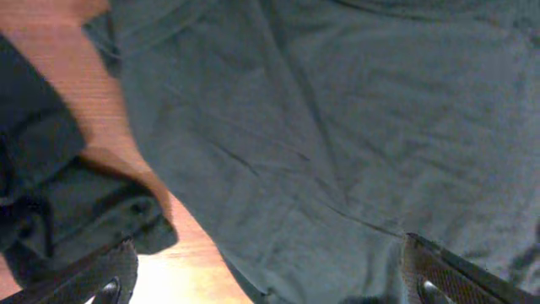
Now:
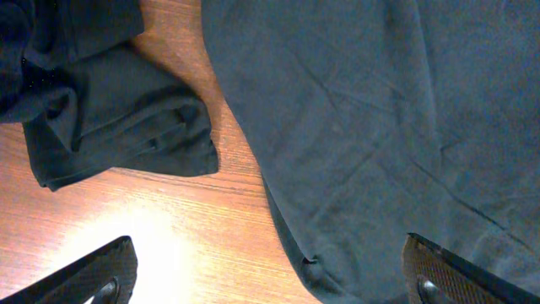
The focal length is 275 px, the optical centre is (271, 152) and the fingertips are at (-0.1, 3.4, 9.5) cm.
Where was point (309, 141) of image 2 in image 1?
[243, 206]
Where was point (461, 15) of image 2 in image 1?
[338, 89]
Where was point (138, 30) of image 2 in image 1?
[82, 147]
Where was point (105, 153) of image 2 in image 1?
[78, 251]
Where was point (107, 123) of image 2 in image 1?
[74, 229]
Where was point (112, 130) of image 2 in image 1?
[80, 233]
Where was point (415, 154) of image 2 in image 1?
[325, 199]
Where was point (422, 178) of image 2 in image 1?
[335, 215]
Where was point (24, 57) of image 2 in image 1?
out of view
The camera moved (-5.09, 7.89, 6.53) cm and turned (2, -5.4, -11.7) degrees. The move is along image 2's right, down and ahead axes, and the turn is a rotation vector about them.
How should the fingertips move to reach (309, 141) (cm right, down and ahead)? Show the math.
Match in image 1: (243, 206)
Lens distortion: small
Without the rotation = (243, 206) rotated by (-2, 5.4, 11.7) degrees = (257, 211)
Shift in y = 211 - 141 = 70 px
Pixels from centre = 211 - 152 = 59 px
Depth = (focal length × move down - pixels from centre × move ahead) / shift = (275 × 7.89 - 59 × 6.53) / 70 = (2169.75 - 385.27) / 70 = 1784.48 / 70 = 25.5 cm
Right of the camera = (x - centre x) × depth / focal length = (309 - 271) × 25.5 / 275 = 3.5 cm
Down from the camera = (y - centre y) × depth / focal length = (141 - 152) × 25.5 / 275 = -1.0 cm
From the fingertips = (right, down, depth) - fingertips = (3.5, -1.0, 25.5) - (-0.1, 3.4, 9.5) = (3.6, -4.4, 16.0) cm
Between the fingers? no
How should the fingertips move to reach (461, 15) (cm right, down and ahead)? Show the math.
Match in image 1: (338, 89)
Lens distortion: small
Without the rotation = (338, 89) rotated by (-2, 5.4, 11.7) degrees = (376, 115)
Shift in y = 115 - 15 = 100 px
Pixels from centre = 115 - 152 = -37 px
Depth = (focal length × move down - pixels from centre × move ahead) / shift = (275 × 7.89 - (-37) × 6.53) / 100 = (2169.75 - (-241.61)) / 100 = 2411.36 / 100 = 24.1 cm
Right of the camera ≈ 16.9 cm
Down from the camera ≈ -12.2 cm
From the fingertips = (right, down, depth) - fingertips = (16.9, -12.2, 24.1) - (-0.1, 3.4, 9.5) = (17.0, -15.6, 14.6) cm
Between the fingers? no
